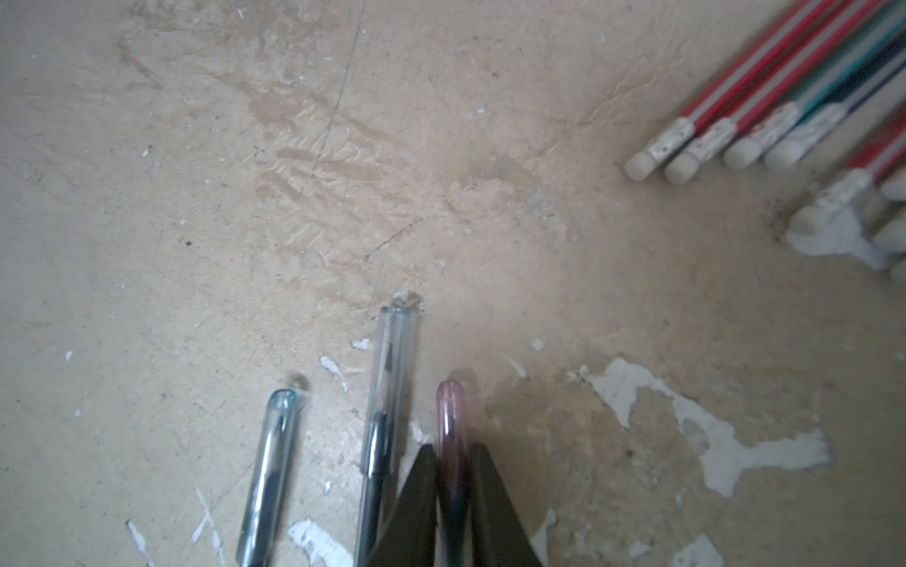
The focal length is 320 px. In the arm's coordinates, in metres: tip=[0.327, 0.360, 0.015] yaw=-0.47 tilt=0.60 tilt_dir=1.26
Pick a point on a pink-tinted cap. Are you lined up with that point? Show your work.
Pink-tinted cap: pixel (449, 407)
Going straight down, the gripper lands at: (453, 464)
Offset right in the image: about -0.001 m
Offset up in the image: about 0.015 m
Image right, in the arm's axes = (cos(yaw), sin(yaw)) = (cos(-0.47), sin(-0.47)) = (0.892, -0.453)
Image up, in the arm's axes = (-sin(yaw), cos(yaw)) = (0.453, 0.892)
Move = offset right * image right + offset up * image up = -0.001 * (0.892, -0.453) + 0.015 * (0.453, 0.892) = (0.006, 0.014) m
New position = tip + move = (0.327, 0.360) + (0.006, 0.014) = (0.333, 0.374) m
Distance to move = sqrt(0.006^2 + 0.014^2) = 0.015 m
Lined up (within 0.02 m)? 0.015 < 0.02, so yes
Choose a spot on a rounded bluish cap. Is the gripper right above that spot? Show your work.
Rounded bluish cap: pixel (277, 432)
Going straight down, the gripper lands at: (453, 464)
Offset right in the image: about -0.056 m
Offset up in the image: about 0.006 m
Image right, in the arm's axes = (cos(yaw), sin(yaw)) = (cos(-0.47), sin(-0.47)) = (0.892, -0.453)
Image up, in the arm's axes = (-sin(yaw), cos(yaw)) = (0.453, 0.892)
Move = offset right * image right + offset up * image up = -0.056 * (0.892, -0.453) + 0.006 * (0.453, 0.892) = (-0.047, 0.031) m
New position = tip + move = (0.327, 0.360) + (-0.047, 0.031) = (0.280, 0.391) m
Distance to move = sqrt((-0.047)^2 + 0.031^2) = 0.056 m
Lined up (within 0.02 m)? 0.056 >= 0.02, so no
